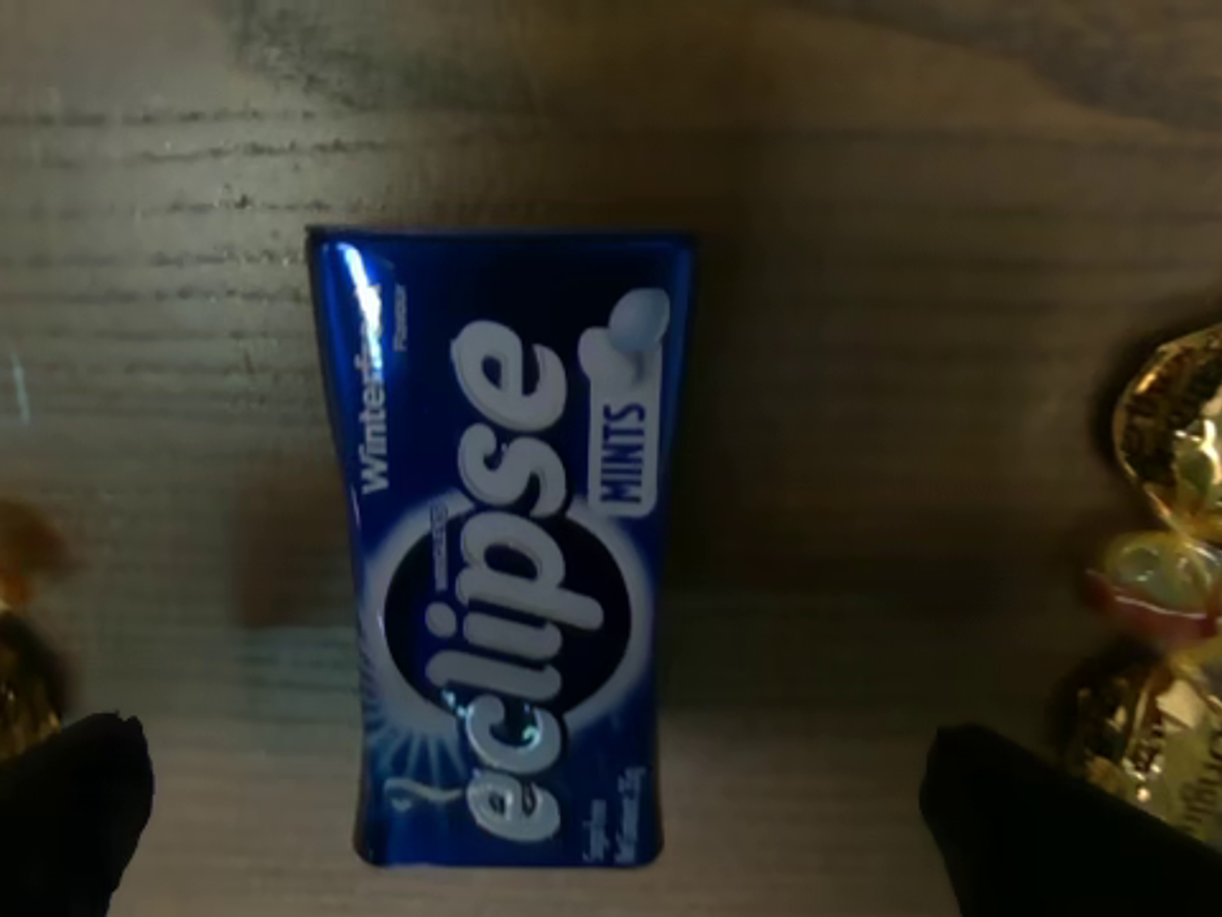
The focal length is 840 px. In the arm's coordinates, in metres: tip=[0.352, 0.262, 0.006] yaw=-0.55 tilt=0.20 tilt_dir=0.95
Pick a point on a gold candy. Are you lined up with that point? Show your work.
Gold candy: at (1164, 752)
Where the gripper would land: (548, 722)
Gap right in the picture ≈ 0.081 m
Gap up in the picture ≈ -0.008 m
Picture right, in the arm's axes = (cos(yaw), sin(yaw)) = (cos(-0.55), sin(-0.55)) = (0.853, -0.523)
Picture up, in the arm's axes = (-sin(yaw), cos(yaw)) = (0.523, 0.853)
Move = gap right × picture right + gap up × picture up = 0.081 × (0.853, -0.523) + (-0.008) × (0.523, 0.853) = (0.065, -0.049) m
Target = tip + move = (0.352, 0.262) + (0.065, -0.049) = (0.417, 0.213) m
Distance to move = √(0.065² + (-0.049)²) = 0.081 m
Lined up (within 0.02 m)? 0.081 ≥ 0.02, so no
